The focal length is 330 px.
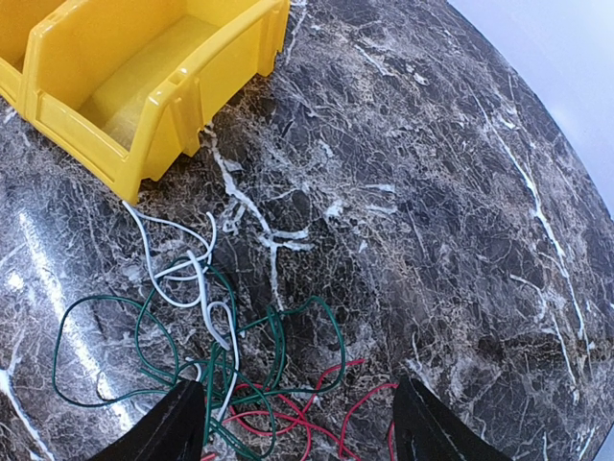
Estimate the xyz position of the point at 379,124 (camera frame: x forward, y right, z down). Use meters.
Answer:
(0.247, 0.065, -0.085)

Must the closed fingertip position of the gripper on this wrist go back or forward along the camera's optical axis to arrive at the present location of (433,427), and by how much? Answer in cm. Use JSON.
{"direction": "back", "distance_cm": 2.6}

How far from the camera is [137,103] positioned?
0.705ft

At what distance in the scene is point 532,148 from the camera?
27.9 cm

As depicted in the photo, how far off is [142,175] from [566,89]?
46.8 centimetres

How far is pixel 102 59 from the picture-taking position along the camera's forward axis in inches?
7.67

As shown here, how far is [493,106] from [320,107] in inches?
7.59

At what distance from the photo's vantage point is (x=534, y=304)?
229 mm

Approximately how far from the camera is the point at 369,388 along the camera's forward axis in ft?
0.63

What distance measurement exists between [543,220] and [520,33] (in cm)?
25.4

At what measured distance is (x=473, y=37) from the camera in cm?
31.5

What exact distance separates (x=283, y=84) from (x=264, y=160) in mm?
71

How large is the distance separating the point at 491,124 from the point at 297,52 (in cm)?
19.8

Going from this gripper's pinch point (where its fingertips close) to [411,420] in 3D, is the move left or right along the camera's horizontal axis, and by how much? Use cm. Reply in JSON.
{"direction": "right", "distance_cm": 3.3}

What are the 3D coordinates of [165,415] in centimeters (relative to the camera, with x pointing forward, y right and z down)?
(7.1, -3.4, 4.7)

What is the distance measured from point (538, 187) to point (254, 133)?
0.27m

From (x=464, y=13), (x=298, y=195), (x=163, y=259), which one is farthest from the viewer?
(x=464, y=13)

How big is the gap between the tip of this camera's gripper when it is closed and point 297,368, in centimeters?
9.9

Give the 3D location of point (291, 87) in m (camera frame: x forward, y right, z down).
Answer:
(0.243, -0.005, -0.113)

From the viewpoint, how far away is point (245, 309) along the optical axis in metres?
0.19

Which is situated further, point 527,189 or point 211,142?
point 527,189

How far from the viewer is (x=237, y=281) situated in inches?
7.74

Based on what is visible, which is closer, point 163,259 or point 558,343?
point 163,259

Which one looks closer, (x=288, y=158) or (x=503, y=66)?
(x=288, y=158)

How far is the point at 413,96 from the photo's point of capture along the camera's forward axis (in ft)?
0.86

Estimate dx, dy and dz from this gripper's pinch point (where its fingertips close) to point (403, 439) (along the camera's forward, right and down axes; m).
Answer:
(-0.006, 0.034, 0.015)

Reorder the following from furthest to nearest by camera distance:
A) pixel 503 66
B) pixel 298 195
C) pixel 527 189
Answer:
pixel 503 66
pixel 527 189
pixel 298 195
